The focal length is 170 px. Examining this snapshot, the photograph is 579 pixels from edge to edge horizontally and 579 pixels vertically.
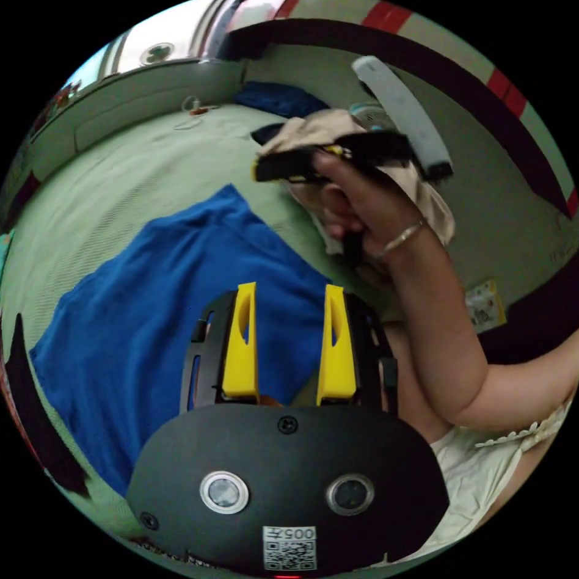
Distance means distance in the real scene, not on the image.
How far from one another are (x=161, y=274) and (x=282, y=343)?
234 millimetres

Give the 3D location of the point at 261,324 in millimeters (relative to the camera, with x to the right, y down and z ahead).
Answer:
(-42, 52, 248)

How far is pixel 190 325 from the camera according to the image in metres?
0.23

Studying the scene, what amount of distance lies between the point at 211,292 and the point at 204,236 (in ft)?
0.38

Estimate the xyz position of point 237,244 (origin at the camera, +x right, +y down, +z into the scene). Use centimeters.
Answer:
(-9.3, -8.1, 29.5)

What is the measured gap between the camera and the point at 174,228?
0.913 feet

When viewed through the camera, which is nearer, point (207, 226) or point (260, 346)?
point (260, 346)

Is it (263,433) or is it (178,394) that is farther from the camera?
(178,394)

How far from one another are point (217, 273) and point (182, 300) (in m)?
0.07

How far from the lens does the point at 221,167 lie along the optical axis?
1.307 ft

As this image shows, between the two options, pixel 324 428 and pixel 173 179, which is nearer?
pixel 324 428

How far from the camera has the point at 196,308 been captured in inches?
9.34

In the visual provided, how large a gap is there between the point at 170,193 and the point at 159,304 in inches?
11.42

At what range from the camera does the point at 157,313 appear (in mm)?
218

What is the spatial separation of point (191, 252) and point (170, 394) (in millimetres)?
232

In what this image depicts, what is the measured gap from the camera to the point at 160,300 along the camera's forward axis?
8.93 inches

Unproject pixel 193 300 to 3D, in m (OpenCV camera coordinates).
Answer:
(-0.149, 0.016, 0.241)

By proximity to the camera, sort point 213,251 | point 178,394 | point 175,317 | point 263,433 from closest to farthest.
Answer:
point 263,433
point 178,394
point 175,317
point 213,251

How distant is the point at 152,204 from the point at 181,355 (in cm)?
35.0

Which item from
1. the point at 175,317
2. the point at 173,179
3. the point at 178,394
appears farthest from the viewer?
the point at 173,179

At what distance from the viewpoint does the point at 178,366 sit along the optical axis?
197mm

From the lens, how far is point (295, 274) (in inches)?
11.70

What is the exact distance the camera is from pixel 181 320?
0.739 ft
